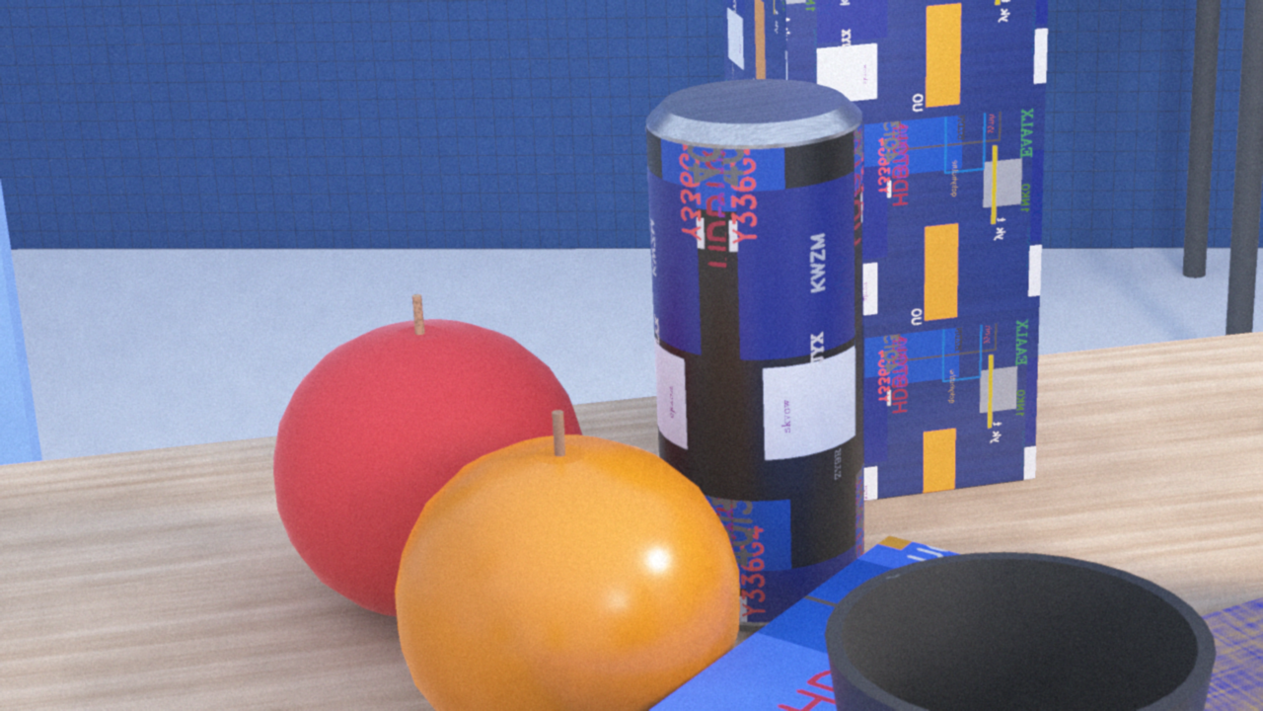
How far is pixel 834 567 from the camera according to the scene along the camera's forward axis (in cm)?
54.7

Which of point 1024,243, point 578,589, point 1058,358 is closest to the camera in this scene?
point 578,589

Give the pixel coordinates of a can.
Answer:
(763, 323)

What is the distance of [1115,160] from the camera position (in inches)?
107.76

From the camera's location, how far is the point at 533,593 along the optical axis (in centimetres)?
45.4

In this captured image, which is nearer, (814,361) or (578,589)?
(578,589)

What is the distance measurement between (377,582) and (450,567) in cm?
7.6

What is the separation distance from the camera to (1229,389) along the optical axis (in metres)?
0.692

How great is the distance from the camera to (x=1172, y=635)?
388mm

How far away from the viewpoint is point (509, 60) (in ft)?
9.154

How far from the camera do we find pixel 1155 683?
15.50 inches

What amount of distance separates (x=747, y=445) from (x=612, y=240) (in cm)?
233.9

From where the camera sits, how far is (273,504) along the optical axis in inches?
25.16

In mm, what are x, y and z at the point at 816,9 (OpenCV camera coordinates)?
(49, -92, 569)

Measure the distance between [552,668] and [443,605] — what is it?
0.028m

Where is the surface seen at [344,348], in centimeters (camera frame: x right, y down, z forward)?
(-7.4, -0.2, 55.4)

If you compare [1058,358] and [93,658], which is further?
[1058,358]

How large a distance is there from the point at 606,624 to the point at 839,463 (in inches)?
4.17
